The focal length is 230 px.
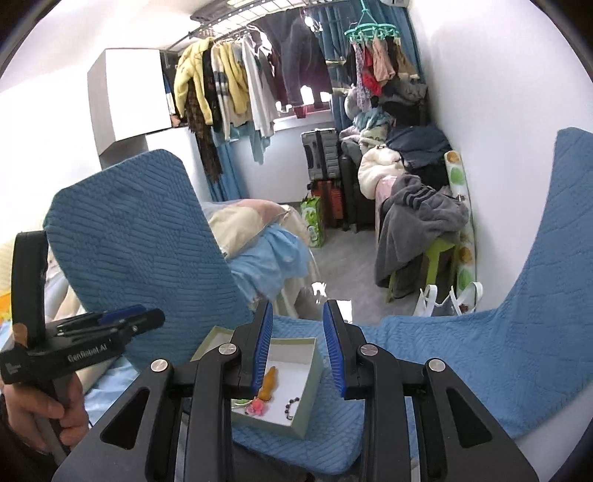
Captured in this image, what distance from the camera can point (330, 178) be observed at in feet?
5.57

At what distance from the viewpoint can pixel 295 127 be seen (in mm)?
2052

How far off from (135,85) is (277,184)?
1.95 meters

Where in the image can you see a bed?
(255, 236)

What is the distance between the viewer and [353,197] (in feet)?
5.31

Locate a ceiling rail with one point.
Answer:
(254,18)

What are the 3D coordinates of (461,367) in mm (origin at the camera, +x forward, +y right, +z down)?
(340, 364, 260)

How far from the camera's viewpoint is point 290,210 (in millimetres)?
1007

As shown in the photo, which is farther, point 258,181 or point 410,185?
point 258,181

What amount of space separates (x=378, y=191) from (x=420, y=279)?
1.791 feet

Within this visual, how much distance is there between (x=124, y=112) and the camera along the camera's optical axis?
1.35m

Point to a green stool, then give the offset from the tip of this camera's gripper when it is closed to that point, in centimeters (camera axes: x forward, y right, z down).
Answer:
[432, 264], offset (63.6, 53.7, 2.8)

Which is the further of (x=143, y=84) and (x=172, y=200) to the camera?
(x=143, y=84)

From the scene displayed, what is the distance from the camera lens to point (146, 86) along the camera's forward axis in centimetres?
147.4

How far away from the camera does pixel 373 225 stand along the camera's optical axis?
1.75 meters

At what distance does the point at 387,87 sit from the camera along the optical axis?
1074mm

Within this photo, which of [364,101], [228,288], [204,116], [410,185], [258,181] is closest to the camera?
[228,288]

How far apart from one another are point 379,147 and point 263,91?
79.8 centimetres

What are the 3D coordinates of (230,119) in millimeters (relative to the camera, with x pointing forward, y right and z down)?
(1309, -427, -860)

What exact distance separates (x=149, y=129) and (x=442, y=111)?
7.963ft
